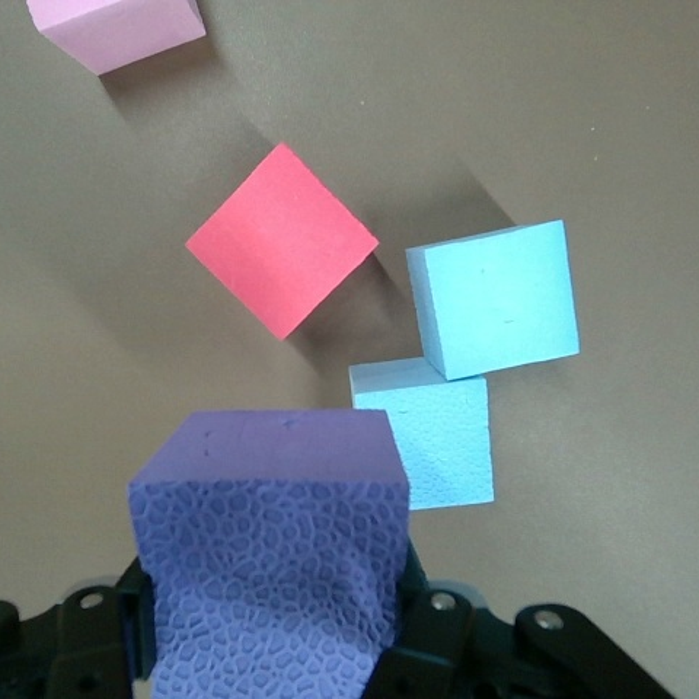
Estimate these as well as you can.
camera-nearest of the light blue block at (492, 291) and the purple block at (270, 513): purple block
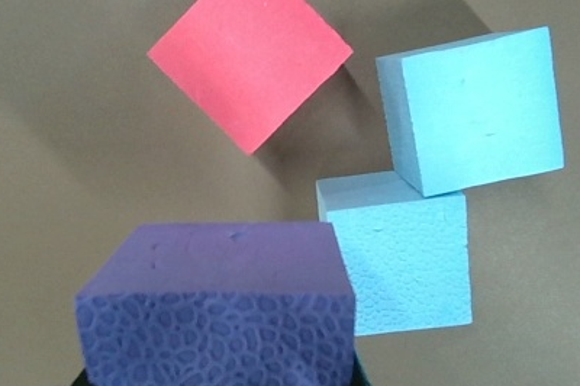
camera-nearest of the light blue block at (470, 103) and the purple block at (216, 325): purple block
